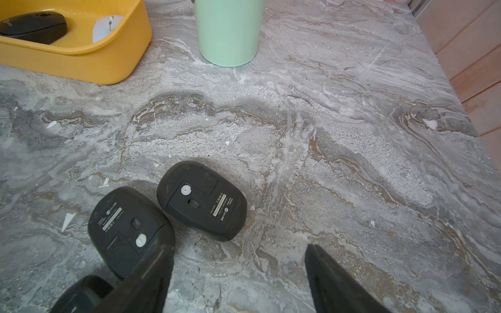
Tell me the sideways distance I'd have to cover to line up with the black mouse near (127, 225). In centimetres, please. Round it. Roughly 11 cm to the left.
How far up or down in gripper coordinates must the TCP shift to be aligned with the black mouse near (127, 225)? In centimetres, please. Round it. It's 4 cm down.
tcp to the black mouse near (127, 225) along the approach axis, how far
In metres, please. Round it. About 0.06 m.
